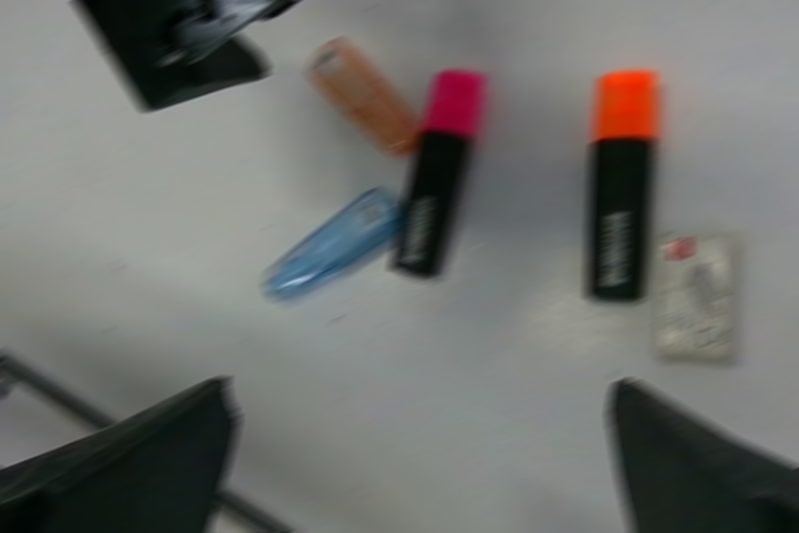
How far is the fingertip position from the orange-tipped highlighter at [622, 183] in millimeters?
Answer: 184 millimetres
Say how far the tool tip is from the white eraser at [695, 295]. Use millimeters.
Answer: 168 millimetres
